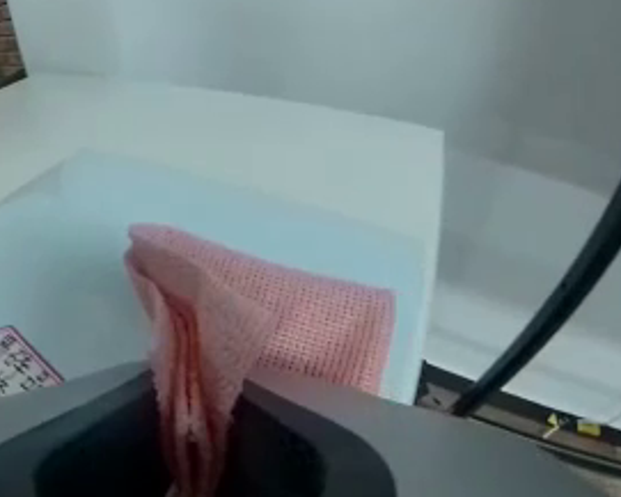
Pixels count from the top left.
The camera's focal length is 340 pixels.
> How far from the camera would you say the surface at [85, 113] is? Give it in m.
The estimated depth of the surface at [85, 113] from the camera is 0.393 metres.
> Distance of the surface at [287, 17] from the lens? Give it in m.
From the viewpoint of this photo, the surface at [287, 17] is 0.519 metres away.
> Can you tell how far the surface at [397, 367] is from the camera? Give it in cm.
Looking through the camera, the surface at [397, 367] is about 14.3 centimetres away.
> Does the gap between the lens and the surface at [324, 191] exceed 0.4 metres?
No.
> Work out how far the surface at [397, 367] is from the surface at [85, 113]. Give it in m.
The 3D distance between the surface at [397, 367] and the surface at [85, 113] comes to 0.489 metres.
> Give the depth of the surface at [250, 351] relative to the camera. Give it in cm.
The surface at [250, 351] is at a depth of 9.8 centimetres.
